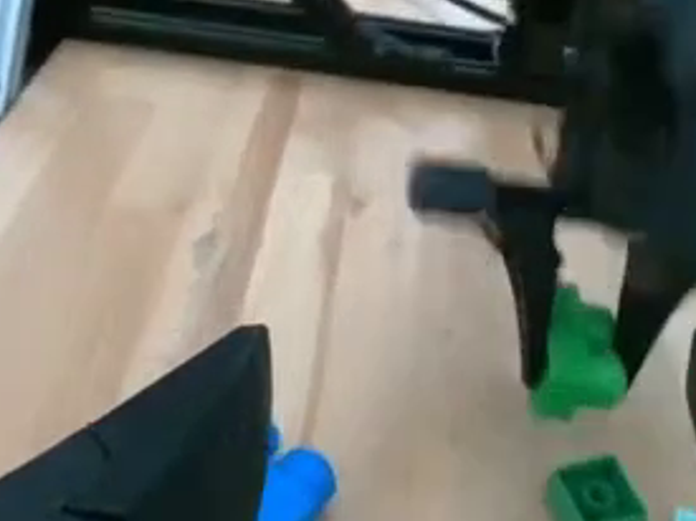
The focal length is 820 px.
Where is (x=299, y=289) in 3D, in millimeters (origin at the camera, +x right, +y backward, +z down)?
(-25, -453, 15)

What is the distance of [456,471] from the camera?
0.38m

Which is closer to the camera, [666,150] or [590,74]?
[666,150]

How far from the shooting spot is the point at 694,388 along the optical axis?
10.3cm

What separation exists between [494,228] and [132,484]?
0.29m

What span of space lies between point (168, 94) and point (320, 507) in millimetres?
347

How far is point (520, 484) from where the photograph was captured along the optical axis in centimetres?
37.5

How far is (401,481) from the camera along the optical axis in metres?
0.37

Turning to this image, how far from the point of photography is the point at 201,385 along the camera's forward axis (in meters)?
0.09

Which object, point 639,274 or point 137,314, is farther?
point 137,314

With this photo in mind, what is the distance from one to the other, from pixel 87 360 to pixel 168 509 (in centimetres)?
35.1

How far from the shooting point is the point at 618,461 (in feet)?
1.18

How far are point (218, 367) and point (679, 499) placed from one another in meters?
0.34

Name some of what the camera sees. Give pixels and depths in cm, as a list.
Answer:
- small green brick [596,499]: 35.7 cm

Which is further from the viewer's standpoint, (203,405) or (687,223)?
(687,223)

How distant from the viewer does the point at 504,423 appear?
39.9 cm

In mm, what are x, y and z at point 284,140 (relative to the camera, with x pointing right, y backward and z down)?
(-41, -556, -82)

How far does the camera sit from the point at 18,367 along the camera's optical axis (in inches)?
15.66
